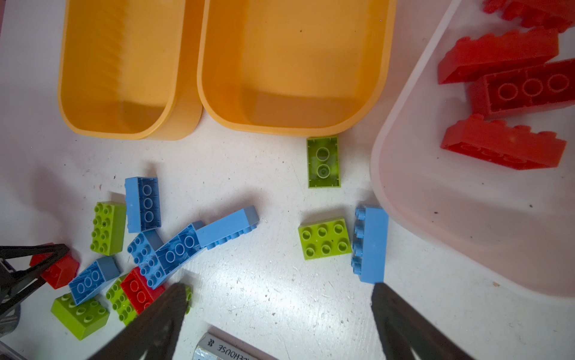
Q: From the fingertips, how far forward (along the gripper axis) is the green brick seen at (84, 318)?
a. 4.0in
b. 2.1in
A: a
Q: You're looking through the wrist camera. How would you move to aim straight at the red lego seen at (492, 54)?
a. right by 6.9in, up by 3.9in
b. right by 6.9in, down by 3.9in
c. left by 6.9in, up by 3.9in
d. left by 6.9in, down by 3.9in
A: a
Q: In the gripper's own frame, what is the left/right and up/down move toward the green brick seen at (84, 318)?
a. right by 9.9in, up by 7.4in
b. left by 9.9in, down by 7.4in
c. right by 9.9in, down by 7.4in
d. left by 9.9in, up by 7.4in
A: b
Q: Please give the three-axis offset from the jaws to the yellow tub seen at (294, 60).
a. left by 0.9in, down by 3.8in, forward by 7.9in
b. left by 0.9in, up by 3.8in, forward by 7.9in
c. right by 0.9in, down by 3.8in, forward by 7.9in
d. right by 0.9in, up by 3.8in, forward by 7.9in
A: d
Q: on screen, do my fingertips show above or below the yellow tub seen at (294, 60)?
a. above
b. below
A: b
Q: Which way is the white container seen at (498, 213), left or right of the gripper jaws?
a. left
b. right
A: b
